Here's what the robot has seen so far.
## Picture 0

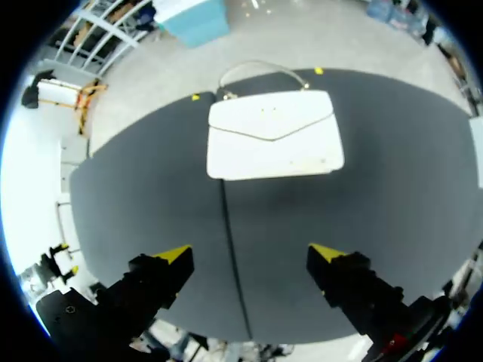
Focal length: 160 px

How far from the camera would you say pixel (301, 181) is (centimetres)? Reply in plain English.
Pixel (301, 181) sits about 26.4 centimeters away.
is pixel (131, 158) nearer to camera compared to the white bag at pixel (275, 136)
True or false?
false
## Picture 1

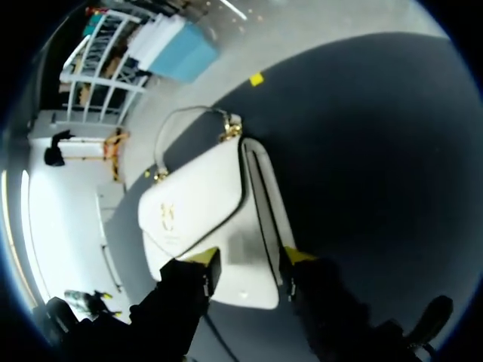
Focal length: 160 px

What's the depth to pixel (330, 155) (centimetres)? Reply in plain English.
Roughly 12.3 centimeters.
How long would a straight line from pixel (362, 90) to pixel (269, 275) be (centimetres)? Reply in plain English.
About 17.2 centimeters.
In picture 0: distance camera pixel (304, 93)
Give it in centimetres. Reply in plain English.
It's roughly 20.3 centimeters from the lens.
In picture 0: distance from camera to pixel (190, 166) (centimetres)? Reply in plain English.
30.9 centimeters, roughly.
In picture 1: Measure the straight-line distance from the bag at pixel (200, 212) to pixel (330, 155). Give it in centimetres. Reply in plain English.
It comes to 11.6 centimeters.
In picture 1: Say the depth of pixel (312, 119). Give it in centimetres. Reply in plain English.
Roughly 12.8 centimeters from the viewpoint.
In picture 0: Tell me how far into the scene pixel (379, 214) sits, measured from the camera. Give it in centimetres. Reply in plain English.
It's 23.1 centimeters away.
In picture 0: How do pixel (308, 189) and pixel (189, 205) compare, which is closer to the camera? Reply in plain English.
Should be pixel (308, 189).
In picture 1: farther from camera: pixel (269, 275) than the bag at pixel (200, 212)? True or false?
false
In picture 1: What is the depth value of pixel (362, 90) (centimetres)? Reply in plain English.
Around 9.9 centimeters.
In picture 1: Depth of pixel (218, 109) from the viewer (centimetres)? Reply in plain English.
Looks like 18.1 centimeters.
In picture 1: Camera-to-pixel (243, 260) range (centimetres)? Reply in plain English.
Roughly 10.0 centimeters from the viewpoint.
